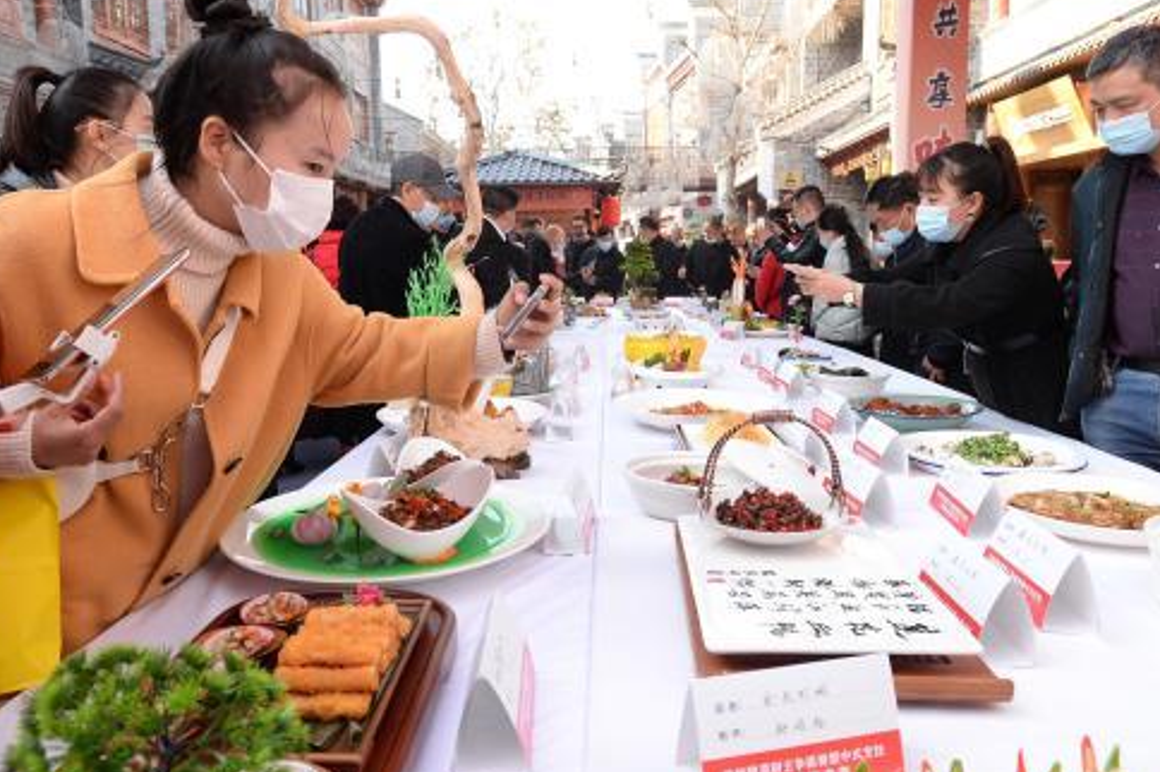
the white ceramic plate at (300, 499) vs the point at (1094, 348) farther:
The point at (1094, 348).
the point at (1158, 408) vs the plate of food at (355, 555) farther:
The point at (1158, 408).
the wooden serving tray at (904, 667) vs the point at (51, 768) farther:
The wooden serving tray at (904, 667).
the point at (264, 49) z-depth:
1.35 meters.
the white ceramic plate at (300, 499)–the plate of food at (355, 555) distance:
0.24 meters.
